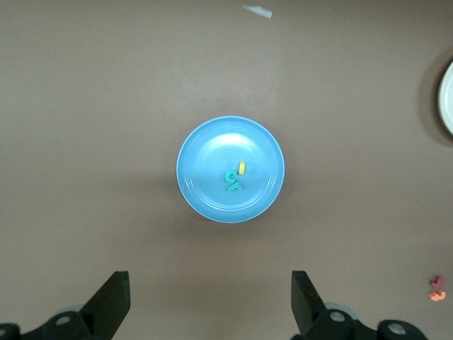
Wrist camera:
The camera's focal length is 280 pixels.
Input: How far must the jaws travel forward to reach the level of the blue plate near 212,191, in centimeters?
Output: 36.0 cm in the pointing direction.
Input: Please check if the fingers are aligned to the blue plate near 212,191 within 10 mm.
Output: No
